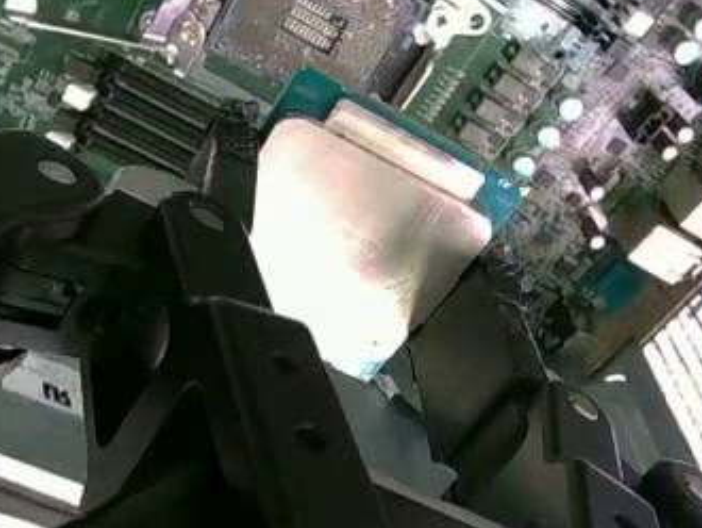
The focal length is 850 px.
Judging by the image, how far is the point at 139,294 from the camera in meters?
0.10

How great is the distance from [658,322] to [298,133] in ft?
0.74

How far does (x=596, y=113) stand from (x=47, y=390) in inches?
8.29

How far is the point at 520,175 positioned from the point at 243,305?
0.24 m

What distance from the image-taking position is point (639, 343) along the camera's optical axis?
1.069ft

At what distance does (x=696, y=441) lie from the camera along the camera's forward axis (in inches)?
11.09

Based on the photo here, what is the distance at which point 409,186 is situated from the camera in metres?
0.14

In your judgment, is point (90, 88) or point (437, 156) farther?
point (90, 88)

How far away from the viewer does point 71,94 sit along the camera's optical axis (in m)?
0.28

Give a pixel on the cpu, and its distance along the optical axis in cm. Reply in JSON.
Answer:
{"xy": [366, 235], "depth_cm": 14.7}

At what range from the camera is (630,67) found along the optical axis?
0.30m

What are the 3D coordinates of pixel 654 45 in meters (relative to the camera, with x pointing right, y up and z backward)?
(0.103, 0.074, -0.298)

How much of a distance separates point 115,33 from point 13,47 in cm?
3.7

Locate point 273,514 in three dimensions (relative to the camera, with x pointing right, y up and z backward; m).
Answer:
(-0.006, -0.020, -0.067)

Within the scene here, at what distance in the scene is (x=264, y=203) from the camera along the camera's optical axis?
5.62 inches

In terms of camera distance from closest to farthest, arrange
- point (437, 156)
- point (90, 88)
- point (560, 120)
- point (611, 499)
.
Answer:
point (611, 499), point (437, 156), point (90, 88), point (560, 120)

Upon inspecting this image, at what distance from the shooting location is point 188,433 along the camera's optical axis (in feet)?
0.29

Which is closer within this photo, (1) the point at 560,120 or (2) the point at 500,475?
(2) the point at 500,475
